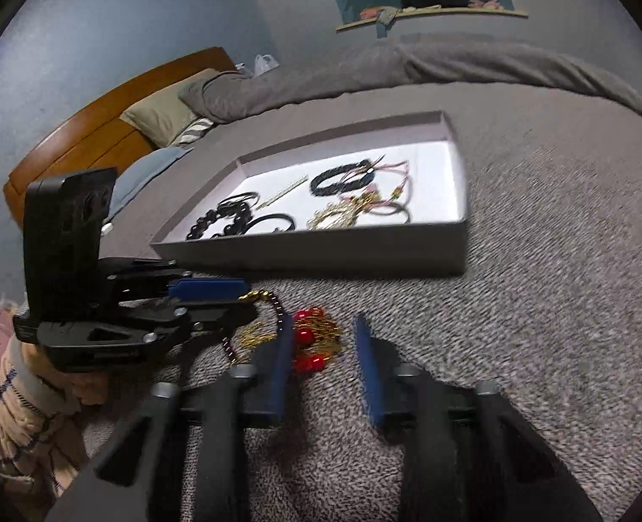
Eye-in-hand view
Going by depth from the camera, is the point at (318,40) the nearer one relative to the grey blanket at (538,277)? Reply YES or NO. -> NO
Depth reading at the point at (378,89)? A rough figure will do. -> around 578 millimeters
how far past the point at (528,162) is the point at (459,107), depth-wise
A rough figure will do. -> around 151 millimeters
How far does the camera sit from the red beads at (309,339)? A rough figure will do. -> around 124 millimeters
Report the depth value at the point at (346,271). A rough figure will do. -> around 154 millimeters
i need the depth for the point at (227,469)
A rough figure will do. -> around 42 millimeters
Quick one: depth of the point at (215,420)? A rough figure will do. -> around 57 millimeters
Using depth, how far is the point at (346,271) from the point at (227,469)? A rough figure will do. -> around 125 millimeters
